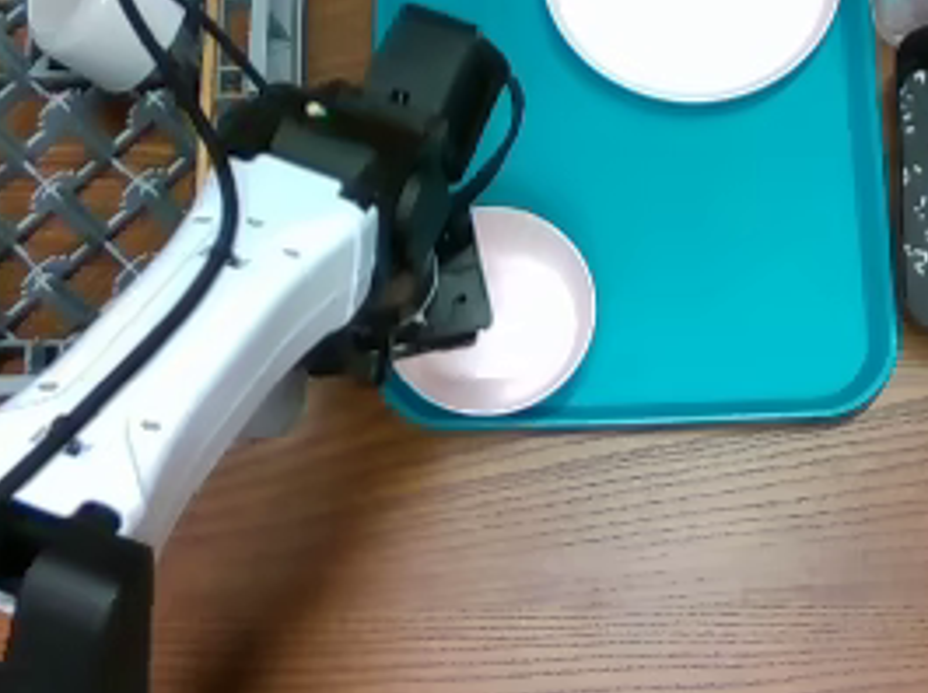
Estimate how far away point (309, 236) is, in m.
0.56
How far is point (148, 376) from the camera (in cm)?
49.2
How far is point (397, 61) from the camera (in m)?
0.68
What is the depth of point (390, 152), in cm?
60.4
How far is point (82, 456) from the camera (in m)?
0.46
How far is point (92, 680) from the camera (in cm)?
42.3
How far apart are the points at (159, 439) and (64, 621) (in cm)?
6.6
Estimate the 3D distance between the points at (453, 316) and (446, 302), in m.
0.008
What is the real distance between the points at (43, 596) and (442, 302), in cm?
36.4
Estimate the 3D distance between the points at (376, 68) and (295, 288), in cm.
16.1
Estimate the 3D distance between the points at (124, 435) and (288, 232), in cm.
10.9
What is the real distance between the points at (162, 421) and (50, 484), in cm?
4.0
